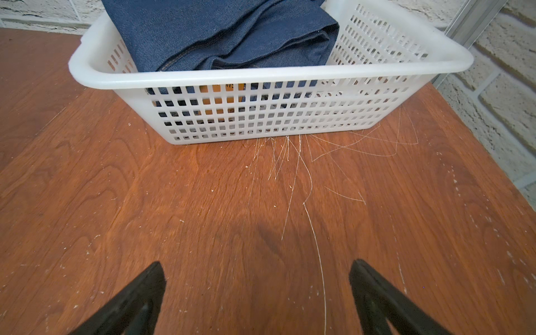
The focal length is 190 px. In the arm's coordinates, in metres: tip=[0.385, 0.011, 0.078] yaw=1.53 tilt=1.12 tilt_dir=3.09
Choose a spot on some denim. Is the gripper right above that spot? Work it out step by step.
Denim: at (179, 35)
Where the gripper would land: (253, 288)
Error right in the picture ≈ -0.077 m
Error up in the picture ≈ 0.197 m
Picture right, in the arm's axes = (cos(yaw), sin(yaw)) = (cos(1.53), sin(1.53)) = (0.041, 0.999)
Picture up, in the arm's axes = (-sin(yaw), cos(yaw)) = (-0.999, 0.041)
Move = error right * picture right + error up * picture up = -0.077 * (0.041, 0.999) + 0.197 * (-0.999, 0.041) = (-0.200, -0.069) m
Target = tip + move = (0.385, 0.011) + (-0.200, -0.069) = (0.185, -0.058) m
Length of the move = sqrt((-0.200)^2 + (-0.069)^2) = 0.212 m
Lined up (within 0.02 m)? 0.212 >= 0.02, so no
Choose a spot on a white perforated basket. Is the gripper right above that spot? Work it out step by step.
White perforated basket: at (389, 52)
Where the gripper would land: (253, 288)
Error right in the picture ≈ 0.169 m
Error up in the picture ≈ 0.228 m
Picture right, in the arm's axes = (cos(yaw), sin(yaw)) = (cos(1.53), sin(1.53)) = (0.041, 0.999)
Picture up, in the arm's axes = (-sin(yaw), cos(yaw)) = (-0.999, 0.041)
Move = error right * picture right + error up * picture up = 0.169 * (0.041, 0.999) + 0.228 * (-0.999, 0.041) = (-0.221, 0.178) m
Target = tip + move = (0.385, 0.011) + (-0.221, 0.178) = (0.164, 0.189) m
Length of the move = sqrt((-0.221)^2 + 0.178^2) = 0.284 m
Lined up (within 0.02 m)? 0.284 >= 0.02, so no
